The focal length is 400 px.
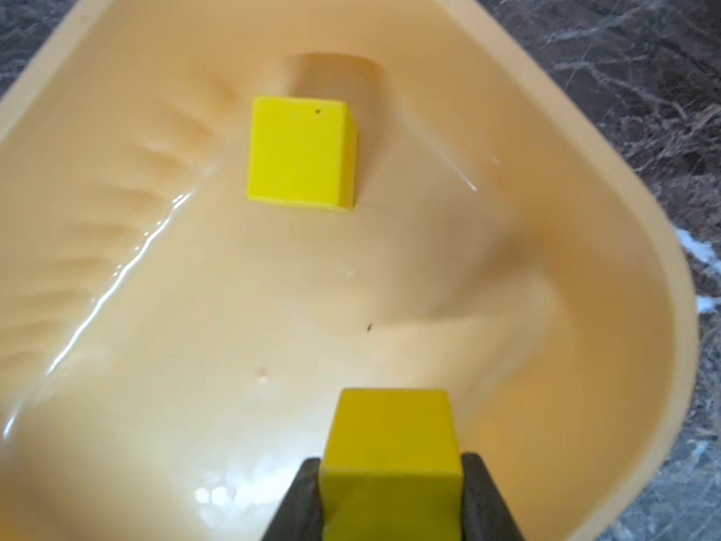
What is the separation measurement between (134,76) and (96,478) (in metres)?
0.15

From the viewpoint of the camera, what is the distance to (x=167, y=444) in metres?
0.17

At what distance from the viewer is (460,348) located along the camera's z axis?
0.15 meters

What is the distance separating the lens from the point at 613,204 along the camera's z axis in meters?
0.08

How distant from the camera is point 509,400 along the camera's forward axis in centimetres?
14.1

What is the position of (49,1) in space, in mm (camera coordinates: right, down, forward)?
(-120, -98, 160)

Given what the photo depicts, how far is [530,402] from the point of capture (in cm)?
13.0

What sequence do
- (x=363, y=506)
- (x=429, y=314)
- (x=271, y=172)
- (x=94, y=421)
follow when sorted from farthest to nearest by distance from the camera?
(x=94, y=421)
(x=429, y=314)
(x=271, y=172)
(x=363, y=506)

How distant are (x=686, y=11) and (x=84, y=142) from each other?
20.5cm

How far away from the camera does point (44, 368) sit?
6.69 inches

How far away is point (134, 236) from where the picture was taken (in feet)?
0.52

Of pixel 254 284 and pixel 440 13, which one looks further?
pixel 254 284

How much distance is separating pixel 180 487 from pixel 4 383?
7.6 centimetres

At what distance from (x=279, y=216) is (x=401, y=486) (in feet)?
0.34

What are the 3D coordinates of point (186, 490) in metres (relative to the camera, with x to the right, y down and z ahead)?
(-0.070, 0.083, 0.171)

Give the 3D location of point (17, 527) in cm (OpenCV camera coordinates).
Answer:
(-13.5, 9.5, 17.2)

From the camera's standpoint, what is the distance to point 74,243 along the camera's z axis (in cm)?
14.0

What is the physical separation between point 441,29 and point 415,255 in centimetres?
7.7

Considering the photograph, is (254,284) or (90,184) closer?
(90,184)

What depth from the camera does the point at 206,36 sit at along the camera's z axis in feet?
0.37

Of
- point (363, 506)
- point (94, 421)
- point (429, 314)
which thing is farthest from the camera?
point (94, 421)

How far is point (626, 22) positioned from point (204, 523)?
247 millimetres

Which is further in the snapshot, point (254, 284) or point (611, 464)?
point (254, 284)
